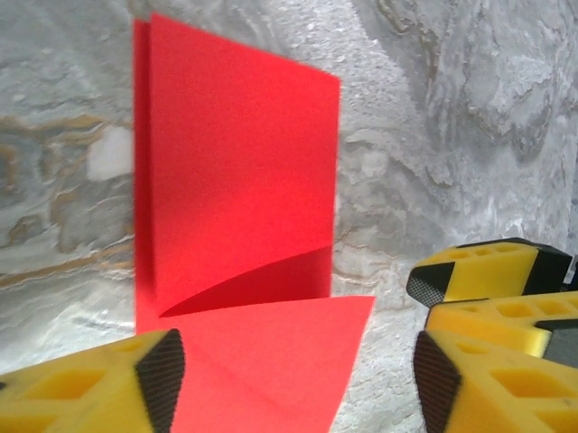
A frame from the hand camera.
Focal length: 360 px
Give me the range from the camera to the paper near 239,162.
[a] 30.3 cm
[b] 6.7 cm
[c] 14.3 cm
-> [c] 14.3 cm
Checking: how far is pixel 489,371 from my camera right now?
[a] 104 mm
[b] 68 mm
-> [b] 68 mm
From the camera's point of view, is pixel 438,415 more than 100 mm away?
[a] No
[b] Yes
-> [a] No
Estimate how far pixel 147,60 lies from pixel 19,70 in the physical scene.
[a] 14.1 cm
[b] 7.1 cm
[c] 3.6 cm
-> [c] 3.6 cm
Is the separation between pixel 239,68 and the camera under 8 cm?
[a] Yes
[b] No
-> [b] No
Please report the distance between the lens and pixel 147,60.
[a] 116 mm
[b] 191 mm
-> [a] 116 mm
